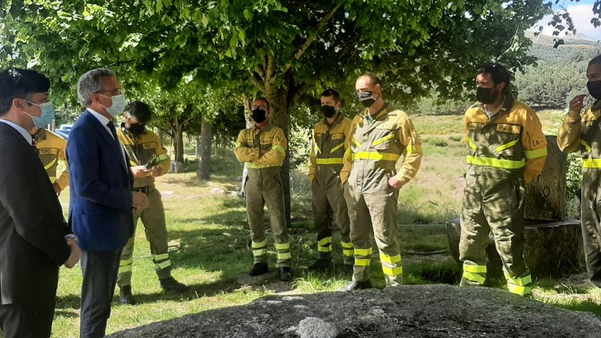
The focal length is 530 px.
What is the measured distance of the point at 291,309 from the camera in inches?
104

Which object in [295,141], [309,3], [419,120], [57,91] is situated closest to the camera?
[57,91]

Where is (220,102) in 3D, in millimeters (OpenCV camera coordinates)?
(-2192, -1838, 14528)

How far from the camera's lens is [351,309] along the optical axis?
265 centimetres

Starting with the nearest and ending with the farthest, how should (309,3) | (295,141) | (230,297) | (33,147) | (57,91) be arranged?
(33,147) < (230,297) < (57,91) < (309,3) < (295,141)

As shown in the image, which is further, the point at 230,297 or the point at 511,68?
the point at 511,68

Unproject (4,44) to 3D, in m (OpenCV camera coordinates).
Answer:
(-4.30, -1.81, 7.71)

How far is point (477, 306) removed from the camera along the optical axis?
270cm

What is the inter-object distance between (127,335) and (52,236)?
34.6 inches

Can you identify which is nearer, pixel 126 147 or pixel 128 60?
pixel 126 147

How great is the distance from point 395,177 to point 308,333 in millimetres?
3276

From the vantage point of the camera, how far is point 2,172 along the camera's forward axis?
283 cm

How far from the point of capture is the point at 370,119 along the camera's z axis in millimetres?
5629

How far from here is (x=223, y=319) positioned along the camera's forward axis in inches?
99.5

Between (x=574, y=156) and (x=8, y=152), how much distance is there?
9.62 m

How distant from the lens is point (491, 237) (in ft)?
18.7

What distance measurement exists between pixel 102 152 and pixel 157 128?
86.5 ft

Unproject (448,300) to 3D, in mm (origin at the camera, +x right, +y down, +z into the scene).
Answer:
(790, 701, 2800)

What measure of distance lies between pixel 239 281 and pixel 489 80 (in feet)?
12.7

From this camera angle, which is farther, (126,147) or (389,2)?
(389,2)

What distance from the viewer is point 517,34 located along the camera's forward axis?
21.2ft

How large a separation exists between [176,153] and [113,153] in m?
22.2

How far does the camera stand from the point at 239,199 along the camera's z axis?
1574 centimetres
